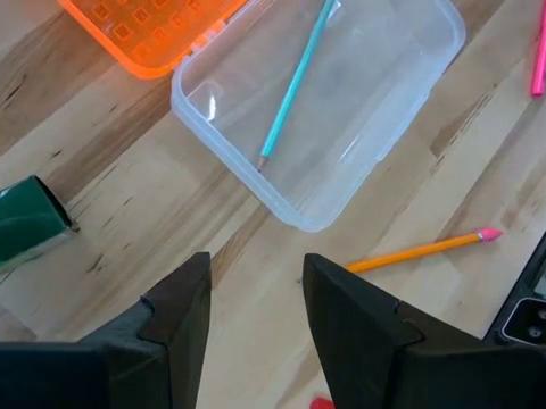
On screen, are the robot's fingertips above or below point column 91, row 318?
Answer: above
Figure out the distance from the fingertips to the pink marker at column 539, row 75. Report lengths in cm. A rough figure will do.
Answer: 42 cm
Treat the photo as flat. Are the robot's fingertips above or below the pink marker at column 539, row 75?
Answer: below
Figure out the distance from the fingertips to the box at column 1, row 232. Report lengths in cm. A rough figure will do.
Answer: 10 cm
